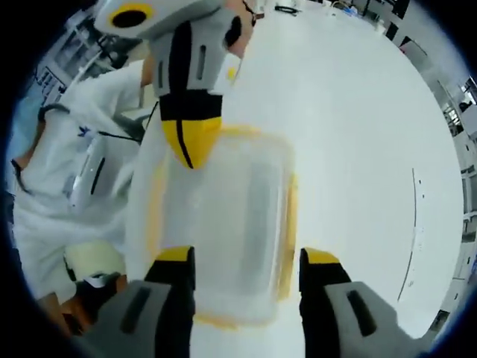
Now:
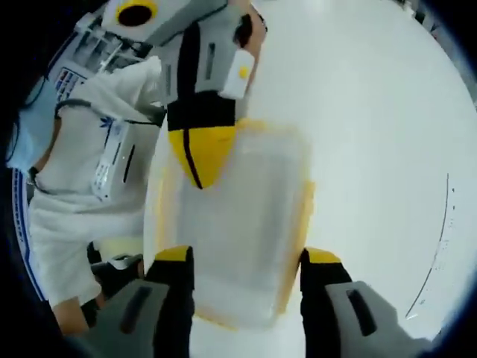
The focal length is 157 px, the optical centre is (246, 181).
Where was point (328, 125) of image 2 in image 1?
[306, 132]
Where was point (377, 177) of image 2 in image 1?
[353, 176]
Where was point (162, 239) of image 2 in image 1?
[145, 249]
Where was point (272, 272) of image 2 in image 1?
[264, 272]
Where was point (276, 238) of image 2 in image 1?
[264, 237]
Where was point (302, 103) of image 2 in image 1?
[283, 112]
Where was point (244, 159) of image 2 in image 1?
[230, 164]
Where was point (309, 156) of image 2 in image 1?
[291, 159]
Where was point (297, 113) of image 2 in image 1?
[279, 122]
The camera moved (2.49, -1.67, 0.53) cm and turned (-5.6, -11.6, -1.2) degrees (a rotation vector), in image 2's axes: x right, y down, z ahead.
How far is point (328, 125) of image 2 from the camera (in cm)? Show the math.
Same point in image 1: (306, 132)
Lens distortion: too large to triangulate
Estimated depth ~ 18.3 cm
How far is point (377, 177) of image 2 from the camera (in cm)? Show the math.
Same point in image 1: (353, 176)
Lens distortion: too large to triangulate
Estimated depth ~ 15.6 cm
